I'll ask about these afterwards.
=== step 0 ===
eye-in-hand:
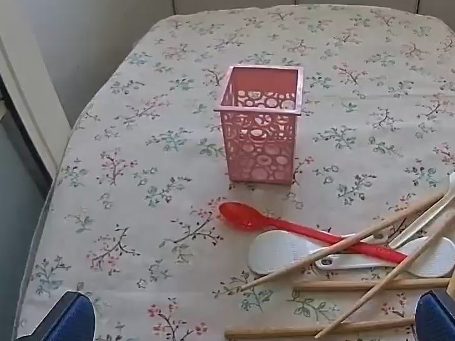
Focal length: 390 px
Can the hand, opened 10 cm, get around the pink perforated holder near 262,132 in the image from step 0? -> yep
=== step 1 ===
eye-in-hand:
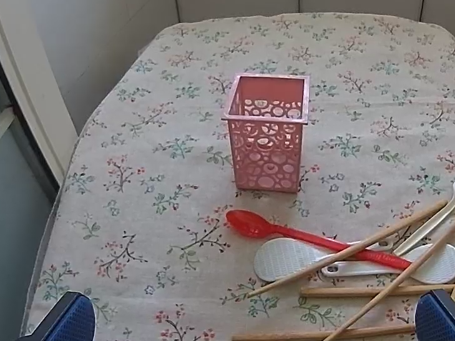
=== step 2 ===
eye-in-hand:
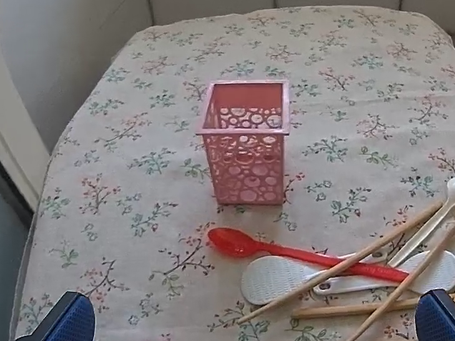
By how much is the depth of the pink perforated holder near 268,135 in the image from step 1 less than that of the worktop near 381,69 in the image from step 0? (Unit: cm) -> 20.5 cm
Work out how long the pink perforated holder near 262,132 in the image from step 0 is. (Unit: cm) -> 12.5 cm
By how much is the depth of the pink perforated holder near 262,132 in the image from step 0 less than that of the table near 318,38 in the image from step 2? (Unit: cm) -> 25.7 cm
